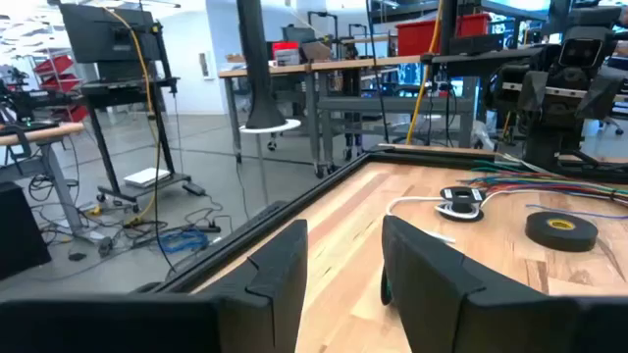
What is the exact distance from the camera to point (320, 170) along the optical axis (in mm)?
2951

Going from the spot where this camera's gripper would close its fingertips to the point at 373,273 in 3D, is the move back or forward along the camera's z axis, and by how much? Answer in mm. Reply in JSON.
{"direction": "forward", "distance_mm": 276}

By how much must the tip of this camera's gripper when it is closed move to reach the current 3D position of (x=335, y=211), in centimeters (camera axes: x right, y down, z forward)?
(2.2, 3.6, 44.8)

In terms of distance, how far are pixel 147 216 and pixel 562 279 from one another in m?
2.561

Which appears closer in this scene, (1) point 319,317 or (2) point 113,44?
(1) point 319,317

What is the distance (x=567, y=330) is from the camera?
38 mm

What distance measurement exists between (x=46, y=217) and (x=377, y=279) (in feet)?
8.865

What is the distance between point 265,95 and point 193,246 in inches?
39.89

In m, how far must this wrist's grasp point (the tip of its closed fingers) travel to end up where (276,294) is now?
0.049

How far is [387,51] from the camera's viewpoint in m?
2.381

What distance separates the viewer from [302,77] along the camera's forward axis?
3.331 m

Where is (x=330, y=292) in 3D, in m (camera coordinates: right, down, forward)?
(0.015, 0.128, 0.359)

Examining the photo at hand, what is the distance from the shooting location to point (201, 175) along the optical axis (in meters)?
3.231

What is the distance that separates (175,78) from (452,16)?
216.3 centimetres

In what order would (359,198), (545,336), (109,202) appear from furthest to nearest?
(109,202), (359,198), (545,336)

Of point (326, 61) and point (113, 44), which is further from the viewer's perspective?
point (326, 61)

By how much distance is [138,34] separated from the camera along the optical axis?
7.516 ft

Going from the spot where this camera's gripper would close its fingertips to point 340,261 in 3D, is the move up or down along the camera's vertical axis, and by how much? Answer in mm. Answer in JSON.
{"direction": "down", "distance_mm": 88}

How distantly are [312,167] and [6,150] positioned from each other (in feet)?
7.312

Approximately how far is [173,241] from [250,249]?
174.1 cm

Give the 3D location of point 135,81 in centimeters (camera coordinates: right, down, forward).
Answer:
(-133.9, -72.5, 233.6)

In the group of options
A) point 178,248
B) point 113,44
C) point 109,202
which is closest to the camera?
point 178,248

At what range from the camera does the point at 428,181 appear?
0.653 meters

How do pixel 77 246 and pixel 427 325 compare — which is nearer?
pixel 427 325

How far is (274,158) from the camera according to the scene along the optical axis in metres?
3.605

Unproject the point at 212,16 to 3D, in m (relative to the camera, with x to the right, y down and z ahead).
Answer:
(-1.889, -2.968, 5.726)

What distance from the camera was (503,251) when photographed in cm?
40.6
